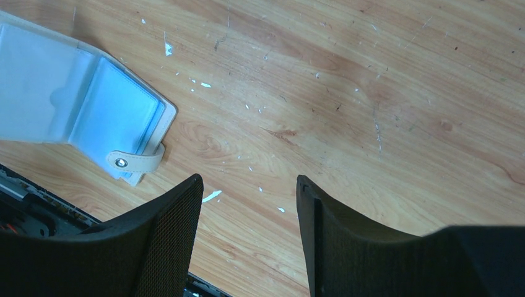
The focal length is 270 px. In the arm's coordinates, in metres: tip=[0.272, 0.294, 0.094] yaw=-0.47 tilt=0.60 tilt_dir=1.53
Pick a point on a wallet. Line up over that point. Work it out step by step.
Wallet: at (77, 101)
Where the gripper would land: (277, 143)
Offset right in the picture ≈ -0.183 m
Offset up in the picture ≈ 0.028 m
Picture right, in the arm's axes = (cos(yaw), sin(yaw)) = (cos(-0.47), sin(-0.47)) = (0.892, -0.453)
Picture up, in the arm's axes = (-sin(yaw), cos(yaw)) = (0.453, 0.892)
Move = offset right × picture right + offset up × picture up = -0.183 × (0.892, -0.453) + 0.028 × (0.453, 0.892) = (-0.151, 0.108) m
New position = tip + move = (0.272, 0.294) + (-0.151, 0.108) = (0.121, 0.402) m
Distance to move = √((-0.151)² + 0.108²) = 0.186 m
Already lined up (within 0.02 m)? 0.186 ≥ 0.02, so no
